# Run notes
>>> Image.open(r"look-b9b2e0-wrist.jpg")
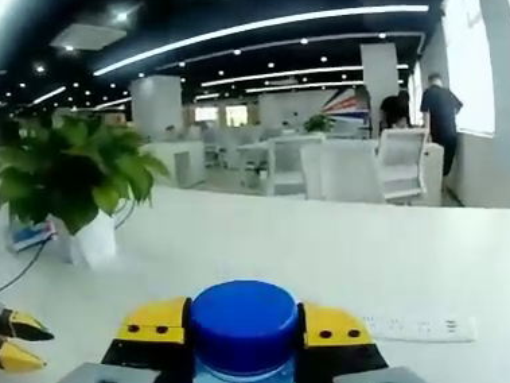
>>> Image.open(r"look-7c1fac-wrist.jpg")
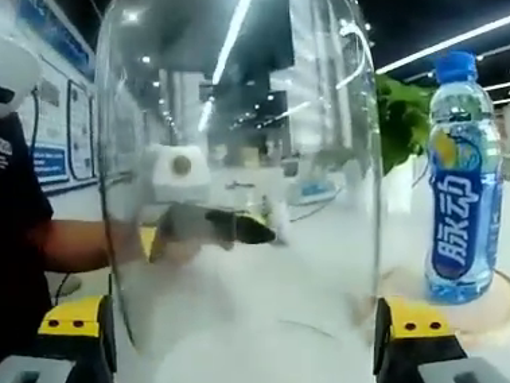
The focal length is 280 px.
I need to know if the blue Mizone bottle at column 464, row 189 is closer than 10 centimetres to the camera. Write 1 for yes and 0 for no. 0
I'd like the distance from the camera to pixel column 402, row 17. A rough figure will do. approximately 284 centimetres
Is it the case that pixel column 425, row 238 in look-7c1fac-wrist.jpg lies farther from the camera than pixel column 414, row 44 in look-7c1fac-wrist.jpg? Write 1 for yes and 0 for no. 0
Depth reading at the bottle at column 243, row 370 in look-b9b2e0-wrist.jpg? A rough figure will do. approximately 9 centimetres
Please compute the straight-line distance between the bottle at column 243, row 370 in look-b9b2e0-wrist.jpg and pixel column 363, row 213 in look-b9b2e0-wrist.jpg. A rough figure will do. approximately 78 centimetres
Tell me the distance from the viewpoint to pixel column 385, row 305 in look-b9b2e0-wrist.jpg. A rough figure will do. approximately 38 centimetres
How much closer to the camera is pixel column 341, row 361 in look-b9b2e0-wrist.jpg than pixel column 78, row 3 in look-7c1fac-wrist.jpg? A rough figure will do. 214 centimetres
